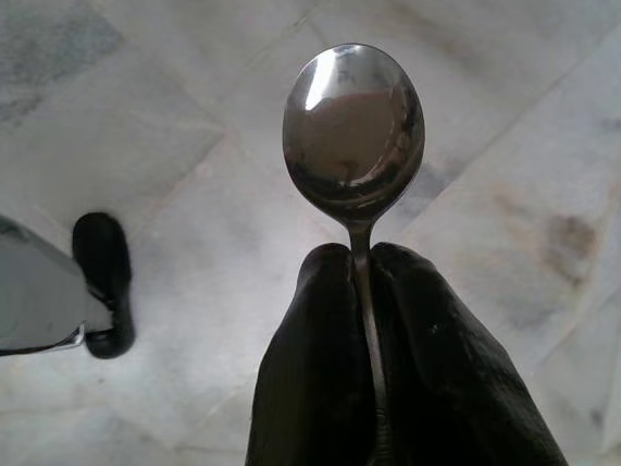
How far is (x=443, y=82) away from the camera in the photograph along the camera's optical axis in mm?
649

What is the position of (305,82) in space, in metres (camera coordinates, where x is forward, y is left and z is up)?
(0.108, 0.001, 0.037)

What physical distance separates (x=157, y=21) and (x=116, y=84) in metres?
0.10

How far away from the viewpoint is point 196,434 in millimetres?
651

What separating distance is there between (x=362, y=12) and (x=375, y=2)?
0.96 inches

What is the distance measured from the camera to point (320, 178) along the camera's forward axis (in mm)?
109

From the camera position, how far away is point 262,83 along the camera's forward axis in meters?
0.62

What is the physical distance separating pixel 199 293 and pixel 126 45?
0.36 meters

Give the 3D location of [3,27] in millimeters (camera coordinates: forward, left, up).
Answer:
(584, 409, 273)

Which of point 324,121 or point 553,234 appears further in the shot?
point 553,234

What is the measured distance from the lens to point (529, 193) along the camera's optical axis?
0.68m

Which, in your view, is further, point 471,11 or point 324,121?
point 471,11

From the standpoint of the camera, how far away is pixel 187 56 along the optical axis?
61.0 centimetres

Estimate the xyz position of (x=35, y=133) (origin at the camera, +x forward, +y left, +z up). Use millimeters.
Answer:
(598, 376, 136)

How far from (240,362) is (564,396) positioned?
541mm

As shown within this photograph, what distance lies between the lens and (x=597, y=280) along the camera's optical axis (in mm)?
709

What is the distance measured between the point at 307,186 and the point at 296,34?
0.58 m

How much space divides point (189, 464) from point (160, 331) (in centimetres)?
20.5

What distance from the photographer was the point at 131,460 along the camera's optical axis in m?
0.64

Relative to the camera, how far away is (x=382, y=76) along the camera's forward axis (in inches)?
4.12

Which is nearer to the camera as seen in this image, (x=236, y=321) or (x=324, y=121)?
(x=324, y=121)
